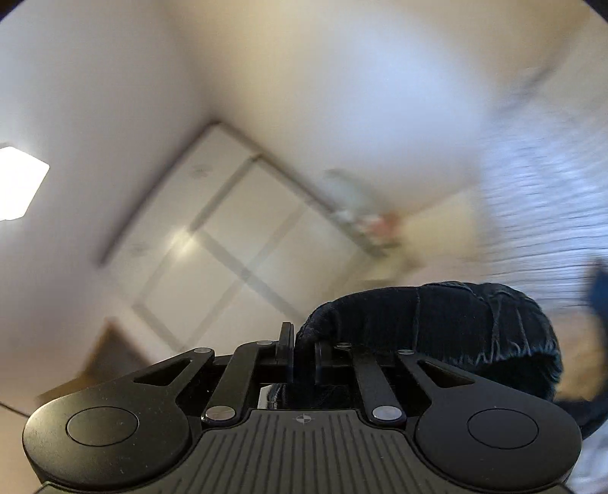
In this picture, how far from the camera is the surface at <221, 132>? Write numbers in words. two hundred forty centimetres
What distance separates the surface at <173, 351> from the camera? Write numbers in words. two hundred thirty-six centimetres
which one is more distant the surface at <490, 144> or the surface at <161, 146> the surface at <161, 146>
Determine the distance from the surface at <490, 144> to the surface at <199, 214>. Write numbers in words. two hundred thirty-two centimetres
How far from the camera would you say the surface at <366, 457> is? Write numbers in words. four centimetres
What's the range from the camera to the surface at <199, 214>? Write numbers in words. two hundred forty centimetres
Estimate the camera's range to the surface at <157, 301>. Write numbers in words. two hundred thirty-eight centimetres
